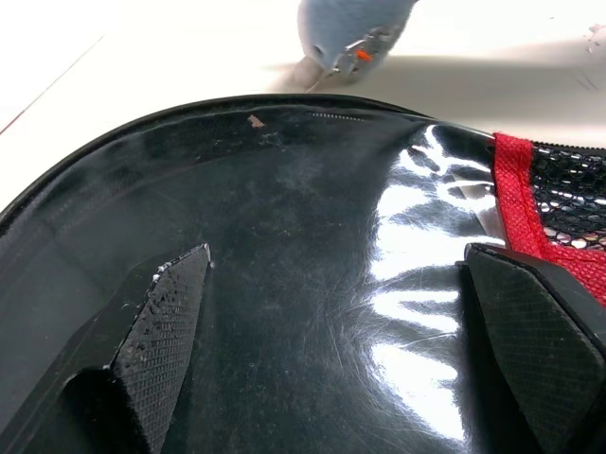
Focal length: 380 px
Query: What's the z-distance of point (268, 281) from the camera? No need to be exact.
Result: 0.10 metres
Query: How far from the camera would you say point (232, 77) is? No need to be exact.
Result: 0.19 metres
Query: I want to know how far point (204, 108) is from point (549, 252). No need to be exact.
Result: 0.12 metres
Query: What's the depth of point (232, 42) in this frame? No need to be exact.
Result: 0.21 metres
